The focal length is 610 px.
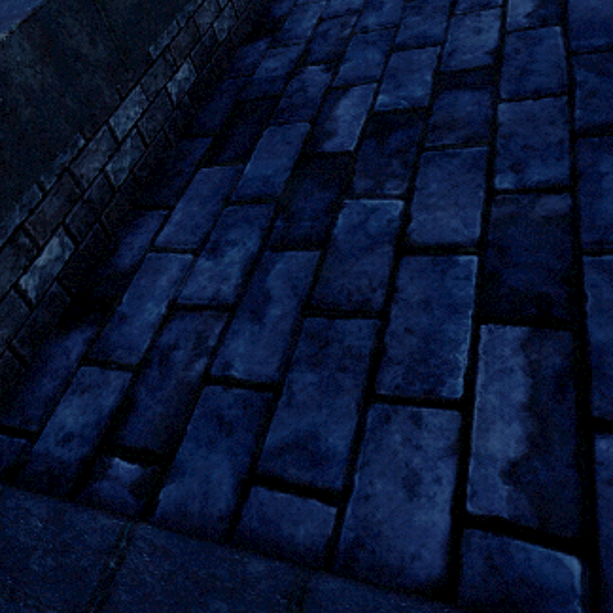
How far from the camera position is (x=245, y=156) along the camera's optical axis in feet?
10.0

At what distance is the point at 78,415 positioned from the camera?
6.98ft

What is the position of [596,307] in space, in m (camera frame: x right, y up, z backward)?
(0.82, 0.02, -1.94)

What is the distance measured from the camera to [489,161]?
2.54 m

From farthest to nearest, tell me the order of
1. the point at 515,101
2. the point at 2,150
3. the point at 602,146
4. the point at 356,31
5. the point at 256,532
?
the point at 356,31, the point at 515,101, the point at 602,146, the point at 2,150, the point at 256,532

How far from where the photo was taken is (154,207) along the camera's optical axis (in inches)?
117

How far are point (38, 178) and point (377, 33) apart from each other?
2.24 metres

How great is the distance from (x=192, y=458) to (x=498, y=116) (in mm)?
1920

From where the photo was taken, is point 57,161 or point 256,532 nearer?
point 256,532

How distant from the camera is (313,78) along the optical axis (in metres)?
3.39

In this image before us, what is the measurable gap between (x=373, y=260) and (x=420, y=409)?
2.11ft

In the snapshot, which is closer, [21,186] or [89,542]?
[89,542]

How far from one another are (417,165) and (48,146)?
158 cm

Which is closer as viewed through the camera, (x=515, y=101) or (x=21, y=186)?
(x=21, y=186)

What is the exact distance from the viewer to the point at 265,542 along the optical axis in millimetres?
1704

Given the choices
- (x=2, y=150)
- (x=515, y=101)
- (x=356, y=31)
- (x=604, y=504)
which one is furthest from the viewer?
(x=356, y=31)

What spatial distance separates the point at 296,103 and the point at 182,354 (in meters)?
1.69

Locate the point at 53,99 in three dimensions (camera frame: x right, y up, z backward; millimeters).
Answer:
(-1088, 895, -2390)

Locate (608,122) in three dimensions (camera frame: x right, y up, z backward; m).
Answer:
(1.13, 0.73, -2.48)

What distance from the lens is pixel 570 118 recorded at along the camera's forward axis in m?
2.59

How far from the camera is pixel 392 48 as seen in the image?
3.41 m

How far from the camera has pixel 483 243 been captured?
2263 millimetres

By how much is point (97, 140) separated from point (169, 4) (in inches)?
41.8
